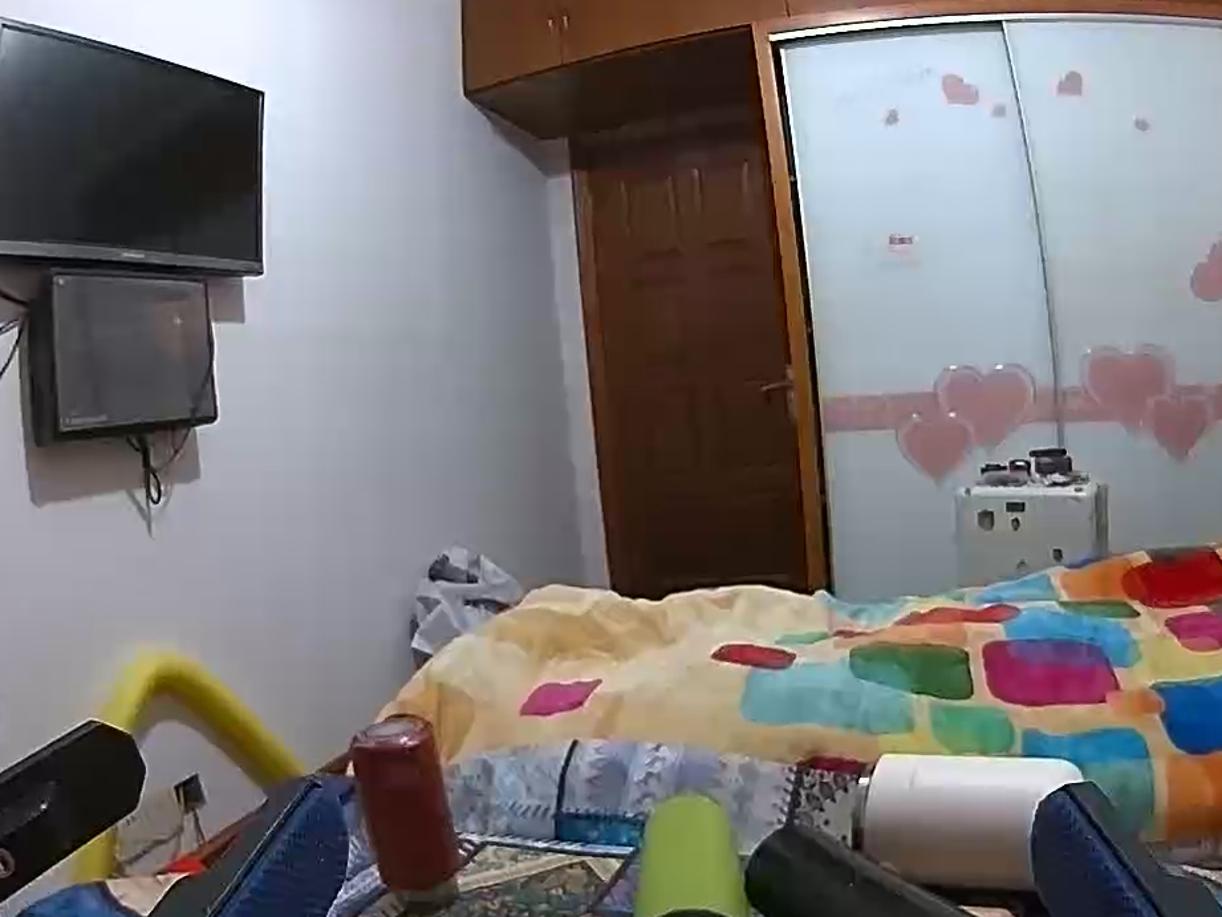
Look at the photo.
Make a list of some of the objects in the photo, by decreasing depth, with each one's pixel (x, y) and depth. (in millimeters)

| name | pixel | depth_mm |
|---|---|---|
| brown wooden door | [701, 486] | 3069 |
| red can | [396, 766] | 488 |
| white cylindrical bottle | [953, 822] | 444 |

